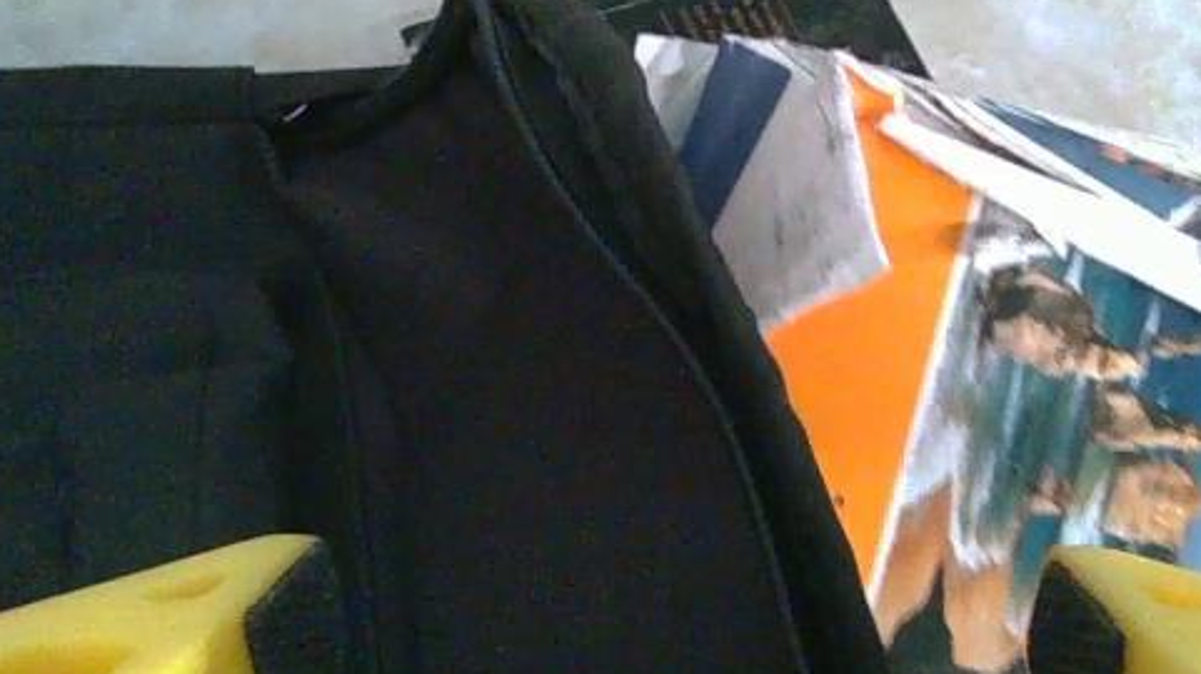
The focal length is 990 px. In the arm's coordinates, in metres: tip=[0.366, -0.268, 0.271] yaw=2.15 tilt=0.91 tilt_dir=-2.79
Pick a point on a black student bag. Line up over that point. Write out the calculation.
Black student bag: at (153, 398)
Spot straight below the gripper: (469, 648)
Offset right in the picture ≈ -0.090 m
Offset up in the picture ≈ 0.055 m
Picture right, in the arm's axes = (cos(yaw), sin(yaw)) = (cos(2.15), sin(2.15)) = (-0.547, 0.837)
Picture up, in the arm's axes = (-sin(yaw), cos(yaw)) = (-0.837, -0.547)
Move = offset right × picture right + offset up × picture up = -0.090 × (-0.547, 0.837) + 0.055 × (-0.837, -0.547) = (0.003, -0.105) m
Target = tip + move = (0.366, -0.268) + (0.003, -0.105) = (0.369, -0.373) m
Length of the move = √(0.003² + (-0.105)²) = 0.105 m
Lined up before moving (within 0.02 m)? 0.105 ≥ 0.02, so no
